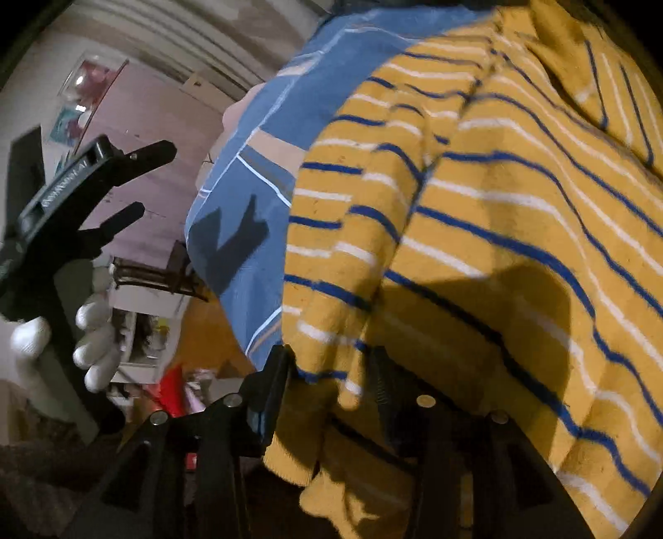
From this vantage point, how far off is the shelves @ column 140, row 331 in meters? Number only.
1.508
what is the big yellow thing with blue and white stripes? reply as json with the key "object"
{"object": "long-sleeved top"}
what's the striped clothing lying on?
a blue cloth with white lines
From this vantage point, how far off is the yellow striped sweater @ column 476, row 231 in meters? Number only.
0.093
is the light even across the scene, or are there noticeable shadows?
it's uneven, with clear dark shadows from the grippers falling on the fabric.
